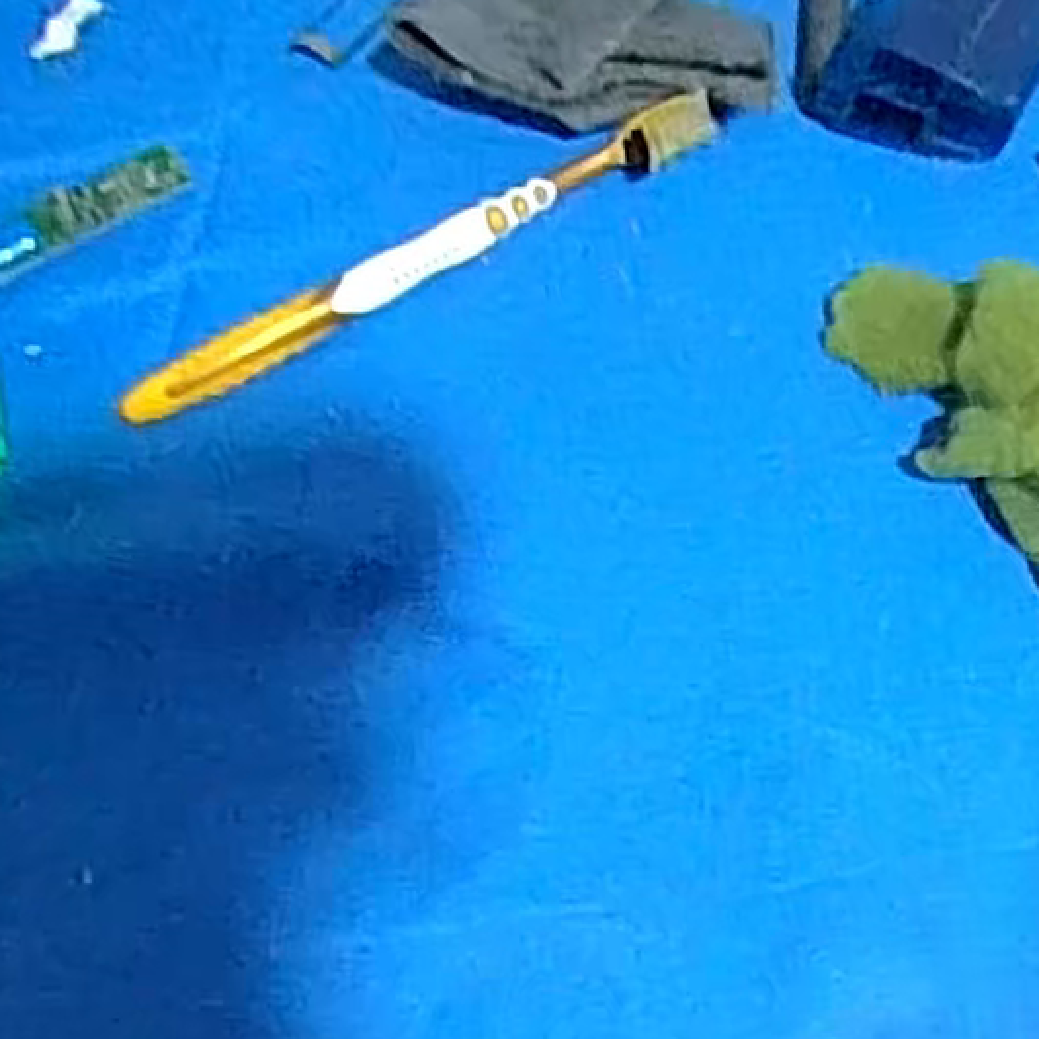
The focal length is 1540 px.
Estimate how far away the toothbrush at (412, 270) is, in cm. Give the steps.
Edges: (120, 418), (712, 107)
Physical span across the line of sight ≈ 18.5 cm
Span in the image = √((712 - 120)² + (418 - 107)²) = 669 px
Depth = focal length · physical span / span in the image = 1540 · 18.5 / 669 = 42.6 cm
